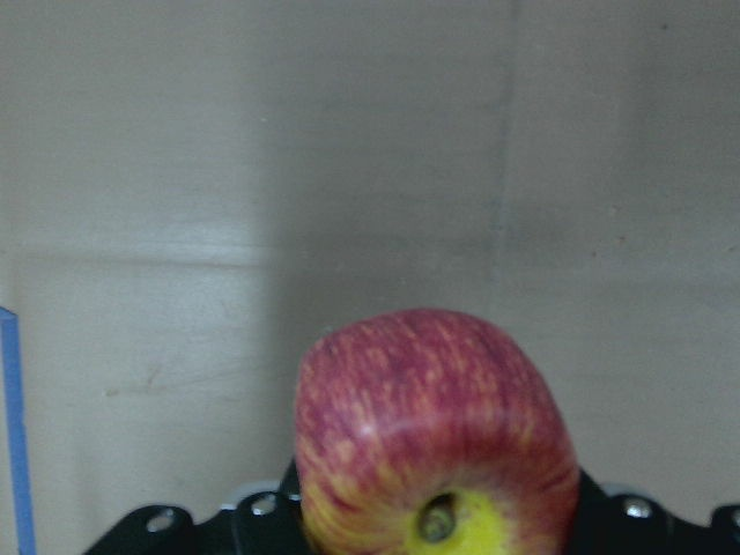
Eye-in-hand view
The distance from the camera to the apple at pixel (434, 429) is 4.1 in.
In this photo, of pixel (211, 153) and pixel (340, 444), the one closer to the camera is pixel (340, 444).
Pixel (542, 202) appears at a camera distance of 8.8 in.
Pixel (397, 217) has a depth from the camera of 8.9 in.
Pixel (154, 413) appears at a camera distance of 9.7 in.
